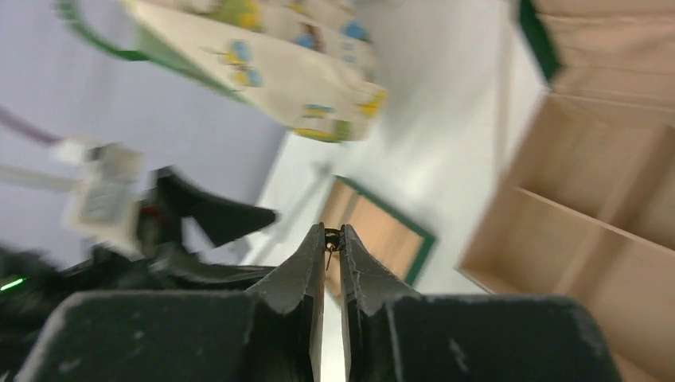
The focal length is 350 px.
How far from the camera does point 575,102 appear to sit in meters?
0.268

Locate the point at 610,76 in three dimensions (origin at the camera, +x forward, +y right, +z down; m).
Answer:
(0.232, 0.187, -0.079)

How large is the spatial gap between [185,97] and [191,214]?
452 millimetres

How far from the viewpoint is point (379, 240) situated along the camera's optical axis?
1.475ft

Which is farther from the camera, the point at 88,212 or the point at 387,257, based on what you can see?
the point at 387,257

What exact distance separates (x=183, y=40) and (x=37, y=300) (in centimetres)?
22.6

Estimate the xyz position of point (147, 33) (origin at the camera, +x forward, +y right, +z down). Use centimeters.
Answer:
(29.5, -16.2, -13.8)

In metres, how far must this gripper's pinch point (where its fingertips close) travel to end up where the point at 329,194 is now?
0.413

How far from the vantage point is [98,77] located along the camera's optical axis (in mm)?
611

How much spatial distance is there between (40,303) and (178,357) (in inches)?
10.81

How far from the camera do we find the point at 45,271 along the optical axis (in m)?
0.235

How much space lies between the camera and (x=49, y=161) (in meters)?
0.634

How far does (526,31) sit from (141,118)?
0.670 metres

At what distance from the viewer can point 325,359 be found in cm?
51.4

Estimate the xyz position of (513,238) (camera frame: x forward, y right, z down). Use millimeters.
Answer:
(325, 169, 44)

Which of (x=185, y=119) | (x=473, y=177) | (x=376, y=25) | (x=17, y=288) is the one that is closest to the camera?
(x=17, y=288)

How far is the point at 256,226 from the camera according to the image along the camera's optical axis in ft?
1.207

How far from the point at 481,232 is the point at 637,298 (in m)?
0.112

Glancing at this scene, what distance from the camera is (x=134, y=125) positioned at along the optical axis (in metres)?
0.674

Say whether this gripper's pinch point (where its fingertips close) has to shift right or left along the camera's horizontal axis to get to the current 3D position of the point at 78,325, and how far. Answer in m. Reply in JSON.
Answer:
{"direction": "left", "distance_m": 0.023}

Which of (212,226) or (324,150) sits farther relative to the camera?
(324,150)

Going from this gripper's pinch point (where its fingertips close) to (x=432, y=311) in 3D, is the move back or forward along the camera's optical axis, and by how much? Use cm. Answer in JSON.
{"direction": "back", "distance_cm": 11.6}

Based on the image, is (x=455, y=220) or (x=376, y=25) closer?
(x=455, y=220)

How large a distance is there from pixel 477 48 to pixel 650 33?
0.228 metres

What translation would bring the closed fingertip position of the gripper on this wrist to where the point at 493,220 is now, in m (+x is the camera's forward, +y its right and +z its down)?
(0.149, 0.139, 0.008)

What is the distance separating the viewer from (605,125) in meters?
0.282

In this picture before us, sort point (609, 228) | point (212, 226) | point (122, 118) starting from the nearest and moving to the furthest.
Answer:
point (609, 228)
point (212, 226)
point (122, 118)
